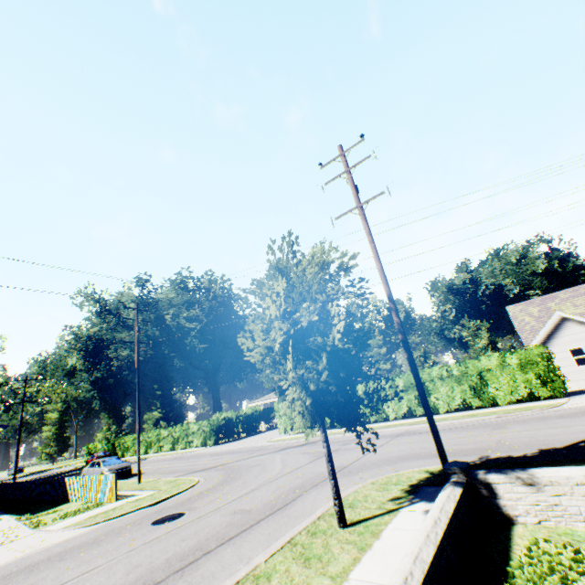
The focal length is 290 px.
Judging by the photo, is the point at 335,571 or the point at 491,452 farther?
the point at 491,452

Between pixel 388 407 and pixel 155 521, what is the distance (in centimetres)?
1864

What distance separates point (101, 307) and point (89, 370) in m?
14.5

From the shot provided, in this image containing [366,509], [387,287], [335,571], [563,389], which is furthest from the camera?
[563,389]

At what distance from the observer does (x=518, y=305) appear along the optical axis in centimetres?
3048

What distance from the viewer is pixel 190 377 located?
244 ft

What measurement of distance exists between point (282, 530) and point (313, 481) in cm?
390

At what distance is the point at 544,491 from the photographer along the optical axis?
5.27 metres

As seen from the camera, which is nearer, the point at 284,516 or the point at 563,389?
the point at 284,516

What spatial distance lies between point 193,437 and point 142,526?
28243 mm

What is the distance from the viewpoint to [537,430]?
37.3 feet

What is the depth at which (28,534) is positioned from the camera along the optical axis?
39.0 ft

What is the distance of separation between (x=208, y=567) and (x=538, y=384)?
1996 cm

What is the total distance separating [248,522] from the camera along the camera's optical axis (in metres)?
8.27

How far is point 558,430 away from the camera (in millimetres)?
10875

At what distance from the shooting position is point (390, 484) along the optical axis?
853 cm

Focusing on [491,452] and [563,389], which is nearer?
[491,452]

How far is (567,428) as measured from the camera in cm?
1085

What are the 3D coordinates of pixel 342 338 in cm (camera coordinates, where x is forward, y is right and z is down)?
(726, 124, 115)

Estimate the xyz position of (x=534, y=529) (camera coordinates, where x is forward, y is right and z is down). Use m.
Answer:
(5.13, 4.24, 4.16)

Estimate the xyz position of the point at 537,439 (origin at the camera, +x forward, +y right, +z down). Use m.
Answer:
(10.34, 8.64, 5.18)

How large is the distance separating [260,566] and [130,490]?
587 inches

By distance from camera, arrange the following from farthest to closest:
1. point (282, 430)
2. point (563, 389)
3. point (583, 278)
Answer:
point (583, 278) → point (282, 430) → point (563, 389)
